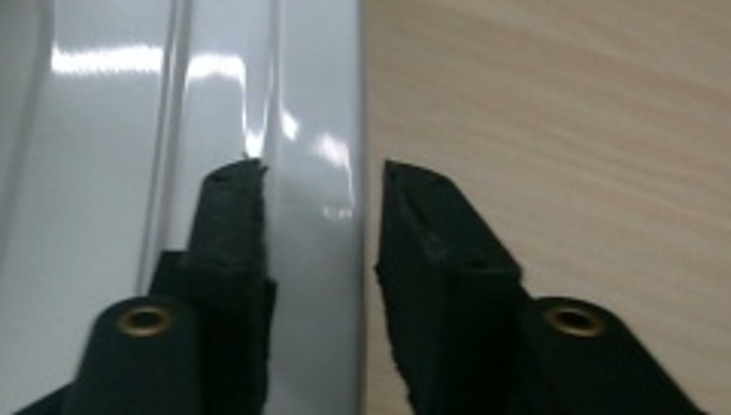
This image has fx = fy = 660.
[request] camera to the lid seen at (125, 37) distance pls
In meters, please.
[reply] ~0.191 meters
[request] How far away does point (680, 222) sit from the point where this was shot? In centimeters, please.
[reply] ~27.2 centimeters
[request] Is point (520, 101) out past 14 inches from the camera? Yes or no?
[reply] no
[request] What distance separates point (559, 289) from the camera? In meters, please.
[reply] ~0.257 meters
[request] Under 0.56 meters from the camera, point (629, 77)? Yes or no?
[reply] yes
